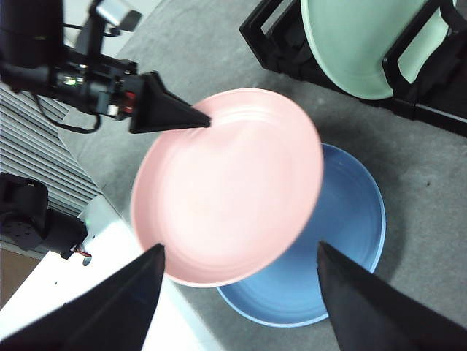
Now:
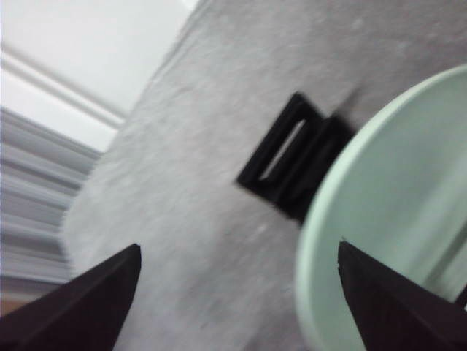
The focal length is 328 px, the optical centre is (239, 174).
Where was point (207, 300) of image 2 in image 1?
hidden
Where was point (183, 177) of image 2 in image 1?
[185, 68]
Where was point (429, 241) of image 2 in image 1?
[379, 21]
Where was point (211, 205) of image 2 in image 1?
[210, 81]
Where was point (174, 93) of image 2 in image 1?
[180, 13]
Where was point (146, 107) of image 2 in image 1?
[151, 27]
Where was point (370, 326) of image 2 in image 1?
on the gripper
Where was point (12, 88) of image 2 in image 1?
hidden
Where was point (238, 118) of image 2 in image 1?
[239, 20]
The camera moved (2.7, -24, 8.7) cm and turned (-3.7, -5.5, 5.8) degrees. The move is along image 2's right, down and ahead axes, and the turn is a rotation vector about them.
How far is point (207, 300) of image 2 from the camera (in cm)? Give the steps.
Same point in image 1: hidden, so can't triangulate
Depth by eye ≈ 42.3 cm
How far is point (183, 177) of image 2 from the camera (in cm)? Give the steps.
Same point in image 1: (185, 68)
Lens distortion: small
Corrected for the turn = (185, 68) rotated by (3.7, 5.5, -5.8) degrees = (204, 50)
Shift in y = 50 - 177 = -127 px
Pixels from centre = 50 - 174 = -124 px
Depth = (focal length × move down - pixels from centre × move ahead) / shift = (328 × (-24) - (-124) × 8.7) / (-127) = (-7872 - (-1078.8)) / (-127) = -6793.2 / (-127) = 53.5 cm
